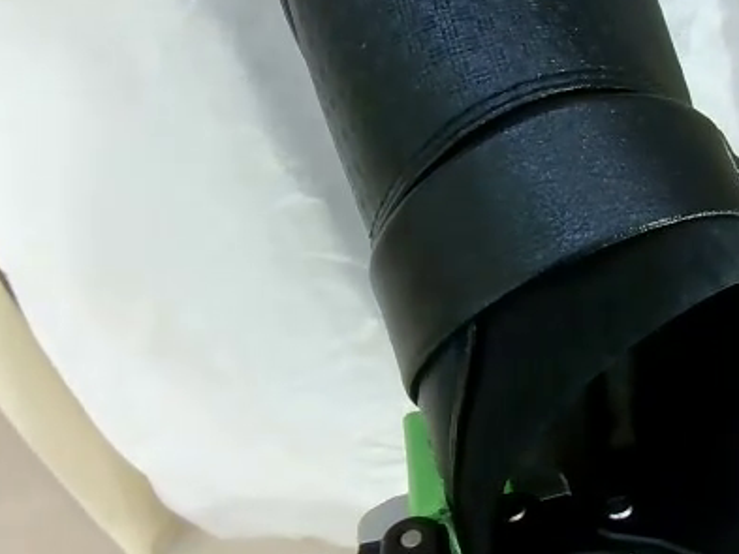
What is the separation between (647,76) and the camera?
0.103 metres

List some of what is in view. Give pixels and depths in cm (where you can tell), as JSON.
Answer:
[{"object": "paper", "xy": [143, 190]}, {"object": "shoe", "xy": [499, 77], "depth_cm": 10.0}]

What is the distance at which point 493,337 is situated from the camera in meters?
0.094

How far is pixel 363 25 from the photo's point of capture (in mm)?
112

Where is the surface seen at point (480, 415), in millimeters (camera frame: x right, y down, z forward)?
(16, 20, 96)

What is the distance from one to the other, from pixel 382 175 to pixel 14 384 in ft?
0.992

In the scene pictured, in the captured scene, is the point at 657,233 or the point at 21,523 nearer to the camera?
the point at 657,233

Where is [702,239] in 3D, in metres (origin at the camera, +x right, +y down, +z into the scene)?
(0.048, -0.005, 0.090)

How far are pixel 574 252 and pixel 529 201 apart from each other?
1.0cm

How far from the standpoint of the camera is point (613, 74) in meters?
0.100

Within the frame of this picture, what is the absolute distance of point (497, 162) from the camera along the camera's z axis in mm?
98

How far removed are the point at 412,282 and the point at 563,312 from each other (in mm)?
25

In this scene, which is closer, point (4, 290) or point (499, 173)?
point (499, 173)

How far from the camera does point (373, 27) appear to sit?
11.0 cm

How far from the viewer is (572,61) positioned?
0.099 metres

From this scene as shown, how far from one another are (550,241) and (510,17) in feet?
0.124

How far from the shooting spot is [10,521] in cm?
40.0
